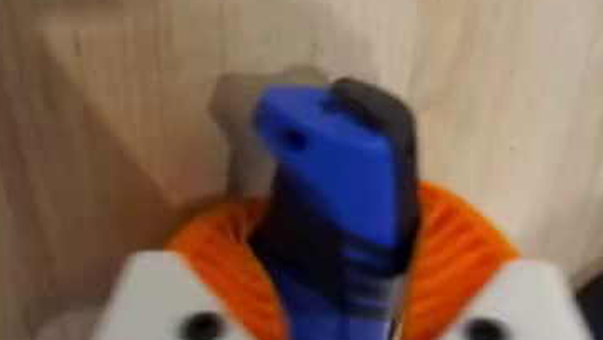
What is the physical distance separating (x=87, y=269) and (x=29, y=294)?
15 mm

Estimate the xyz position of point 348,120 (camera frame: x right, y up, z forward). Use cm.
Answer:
(1.3, 1.3, 16.2)

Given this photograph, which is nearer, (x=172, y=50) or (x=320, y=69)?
(x=172, y=50)

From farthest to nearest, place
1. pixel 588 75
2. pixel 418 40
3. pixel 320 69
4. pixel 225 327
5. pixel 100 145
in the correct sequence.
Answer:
1. pixel 588 75
2. pixel 418 40
3. pixel 320 69
4. pixel 100 145
5. pixel 225 327

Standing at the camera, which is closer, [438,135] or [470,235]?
[470,235]

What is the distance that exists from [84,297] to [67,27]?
0.076 meters

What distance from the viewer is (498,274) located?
145 mm

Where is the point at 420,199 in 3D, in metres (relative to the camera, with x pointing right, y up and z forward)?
(0.033, -0.008, 0.169)

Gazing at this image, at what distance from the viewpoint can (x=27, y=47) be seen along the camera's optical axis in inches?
5.38

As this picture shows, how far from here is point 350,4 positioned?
7.39 inches

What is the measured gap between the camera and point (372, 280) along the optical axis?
0.164 metres

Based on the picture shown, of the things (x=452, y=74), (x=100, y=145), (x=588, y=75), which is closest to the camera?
(x=100, y=145)

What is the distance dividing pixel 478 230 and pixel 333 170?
0.043 m

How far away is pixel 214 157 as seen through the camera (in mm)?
181

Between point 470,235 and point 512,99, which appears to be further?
point 512,99

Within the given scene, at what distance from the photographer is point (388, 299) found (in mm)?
166

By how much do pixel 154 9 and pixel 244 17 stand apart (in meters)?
0.026

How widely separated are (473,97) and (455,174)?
1.39 inches

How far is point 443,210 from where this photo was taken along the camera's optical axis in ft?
0.551

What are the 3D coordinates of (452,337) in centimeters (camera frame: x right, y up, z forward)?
(3.1, -3.5, 12.5)

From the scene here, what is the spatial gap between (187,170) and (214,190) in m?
0.013

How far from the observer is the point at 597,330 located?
0.391 metres

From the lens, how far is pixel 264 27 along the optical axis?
0.564 feet
